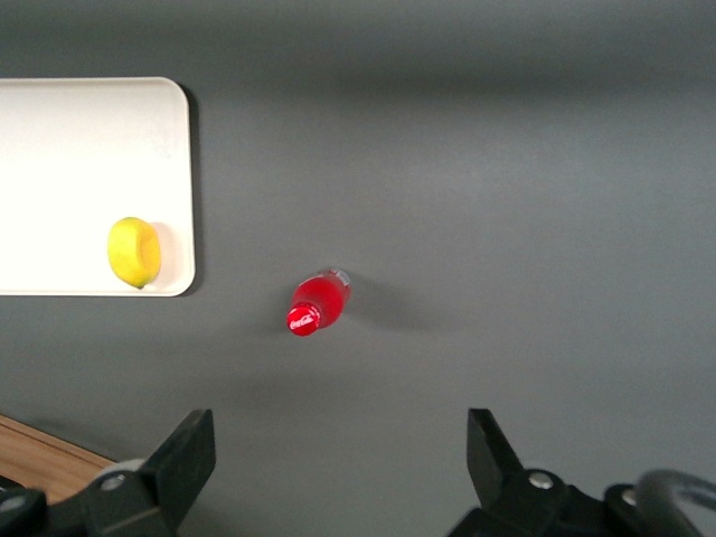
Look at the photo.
Input: For alignment with the yellow lemon, how should the TCP move sideways and vertically in the tool frame? (in centimeters) Answer in JSON. Use signs: + is right and up.
Output: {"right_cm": -25.6, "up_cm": 3.9}
Input: Does the bottle lie on the left-hand or right-hand side of the gripper? Answer in JSON.
Output: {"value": "left"}
Input: How far forward until the jaws are level with the yellow lemon? (in centimeters) Answer in JSON.
Output: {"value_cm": 34.3}
